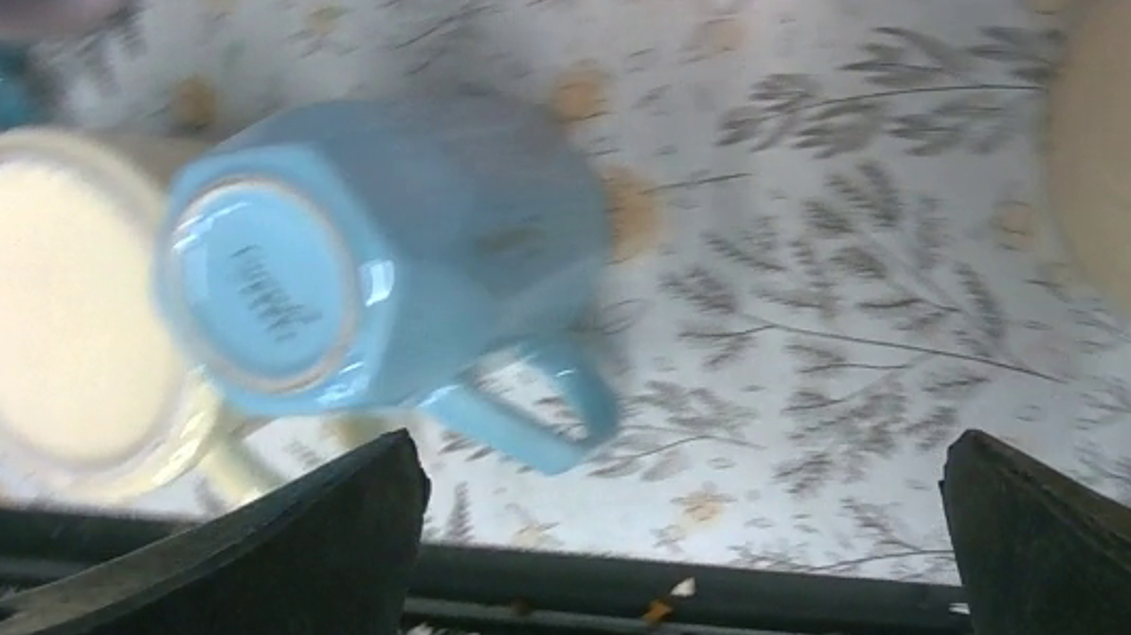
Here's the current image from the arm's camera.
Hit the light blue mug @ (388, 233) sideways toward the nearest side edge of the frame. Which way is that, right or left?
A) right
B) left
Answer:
B
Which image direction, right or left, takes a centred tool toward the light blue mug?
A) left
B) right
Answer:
A
